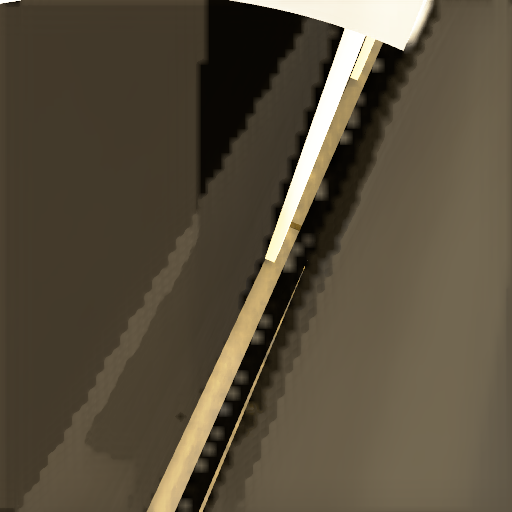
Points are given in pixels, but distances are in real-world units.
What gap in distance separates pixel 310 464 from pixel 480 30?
0.32 metres

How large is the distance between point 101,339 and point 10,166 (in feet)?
0.40

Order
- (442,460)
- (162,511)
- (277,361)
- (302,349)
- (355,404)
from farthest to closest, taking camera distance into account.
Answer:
(162,511)
(277,361)
(302,349)
(355,404)
(442,460)

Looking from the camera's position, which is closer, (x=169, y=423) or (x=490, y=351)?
(x=490, y=351)

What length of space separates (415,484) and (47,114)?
138 mm

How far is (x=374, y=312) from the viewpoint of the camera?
0.28 meters

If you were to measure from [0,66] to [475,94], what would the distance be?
10.25 inches

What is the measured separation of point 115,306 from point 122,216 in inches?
2.07

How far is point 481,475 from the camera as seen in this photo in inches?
4.19

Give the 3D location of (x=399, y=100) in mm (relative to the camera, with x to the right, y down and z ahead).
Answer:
(226, -245, 731)

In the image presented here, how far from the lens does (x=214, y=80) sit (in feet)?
0.65

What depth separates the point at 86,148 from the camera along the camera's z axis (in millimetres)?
121

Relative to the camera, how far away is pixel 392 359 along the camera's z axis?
20.6 centimetres

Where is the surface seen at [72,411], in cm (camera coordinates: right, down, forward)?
(-8.1, 6.9, 20.6)

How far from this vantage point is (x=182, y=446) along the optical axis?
115.8 centimetres

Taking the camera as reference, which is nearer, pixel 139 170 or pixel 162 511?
pixel 139 170

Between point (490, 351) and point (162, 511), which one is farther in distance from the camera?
point (162, 511)

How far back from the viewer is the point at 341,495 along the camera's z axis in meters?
0.19

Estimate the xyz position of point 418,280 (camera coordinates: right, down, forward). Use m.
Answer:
(0.077, 0.012, 0.219)

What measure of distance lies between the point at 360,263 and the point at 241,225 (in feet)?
0.48

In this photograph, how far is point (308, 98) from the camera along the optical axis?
609 millimetres

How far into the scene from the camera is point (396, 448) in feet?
0.52

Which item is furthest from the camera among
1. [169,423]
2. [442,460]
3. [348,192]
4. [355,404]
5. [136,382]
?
[348,192]
